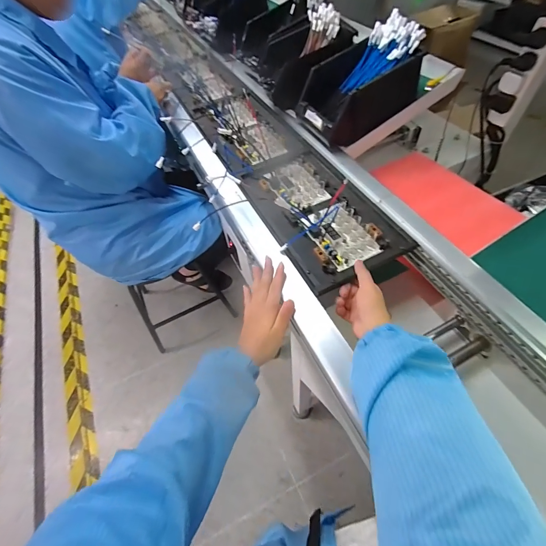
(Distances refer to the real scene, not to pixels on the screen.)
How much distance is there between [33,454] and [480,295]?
1.432 metres

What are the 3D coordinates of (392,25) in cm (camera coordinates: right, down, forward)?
(24.9, -51.6, 62.9)

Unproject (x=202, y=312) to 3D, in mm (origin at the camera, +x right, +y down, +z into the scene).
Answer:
(-311, 174, 1339)

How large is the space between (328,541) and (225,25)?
1.377 meters

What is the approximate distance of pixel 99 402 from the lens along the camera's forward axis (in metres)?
1.133

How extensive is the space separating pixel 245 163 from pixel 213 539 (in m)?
1.057

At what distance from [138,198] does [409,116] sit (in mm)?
703

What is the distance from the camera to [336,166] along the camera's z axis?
2.065ft

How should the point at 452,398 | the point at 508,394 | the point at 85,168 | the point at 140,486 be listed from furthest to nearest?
the point at 85,168, the point at 508,394, the point at 140,486, the point at 452,398

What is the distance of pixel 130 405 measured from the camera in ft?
3.788

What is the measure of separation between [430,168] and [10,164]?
0.930 m

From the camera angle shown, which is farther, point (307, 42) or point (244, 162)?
point (307, 42)

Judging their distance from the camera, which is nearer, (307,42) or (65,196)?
(65,196)

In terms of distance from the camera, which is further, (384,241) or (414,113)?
(414,113)

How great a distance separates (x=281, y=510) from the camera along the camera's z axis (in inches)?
35.84

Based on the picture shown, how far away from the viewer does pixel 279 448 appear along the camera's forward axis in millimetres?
1013

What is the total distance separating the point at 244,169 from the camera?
66.8 centimetres

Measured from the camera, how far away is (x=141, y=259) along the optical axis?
2.691 ft

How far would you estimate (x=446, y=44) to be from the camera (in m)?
1.582

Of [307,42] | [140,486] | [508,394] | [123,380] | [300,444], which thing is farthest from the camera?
[123,380]

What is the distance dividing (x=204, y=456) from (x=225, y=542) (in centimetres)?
75.7

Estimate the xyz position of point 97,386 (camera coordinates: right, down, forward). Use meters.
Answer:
(-0.673, 0.435, 1.157)

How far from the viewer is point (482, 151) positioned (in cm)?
81.3
